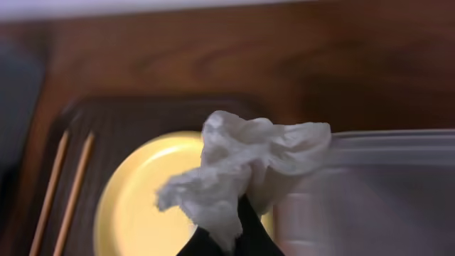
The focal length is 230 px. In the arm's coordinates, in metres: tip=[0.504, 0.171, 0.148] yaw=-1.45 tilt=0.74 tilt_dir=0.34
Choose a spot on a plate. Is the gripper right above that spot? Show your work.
Plate: at (136, 207)
Where the gripper would land: (254, 203)
Offset right in the picture ~ -0.133 m
Offset up in the picture ~ -0.007 m
Picture right, in the arm's axes = (cos(yaw), sin(yaw)) = (cos(-1.45), sin(-1.45)) = (0.121, -0.993)
Picture up, in the arm's axes = (-sin(yaw), cos(yaw)) = (0.993, 0.121)
Move = offset right * picture right + offset up * picture up = -0.133 * (0.121, -0.993) + (-0.007) * (0.993, 0.121) = (-0.023, 0.131) m
New position = tip + move = (0.504, 0.171) + (-0.023, 0.131) = (0.481, 0.302) m
Distance to move = sqrt((-0.023)**2 + 0.131**2) = 0.133 m
Lined up (within 0.02 m)? 0.133 >= 0.02, so no
